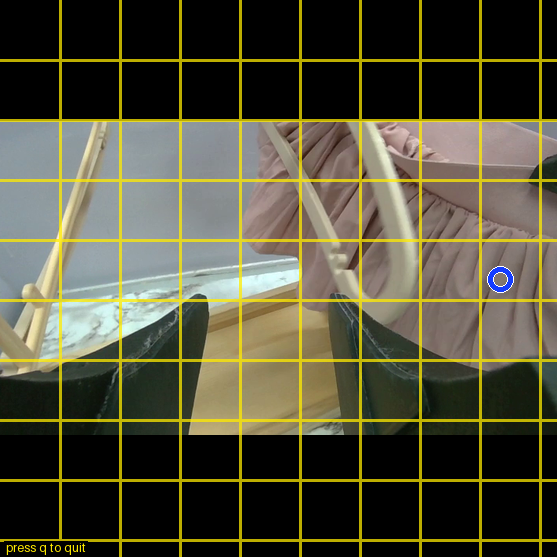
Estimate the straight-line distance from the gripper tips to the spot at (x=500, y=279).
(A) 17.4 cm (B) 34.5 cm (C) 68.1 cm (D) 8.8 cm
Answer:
(A) 17.4 cm
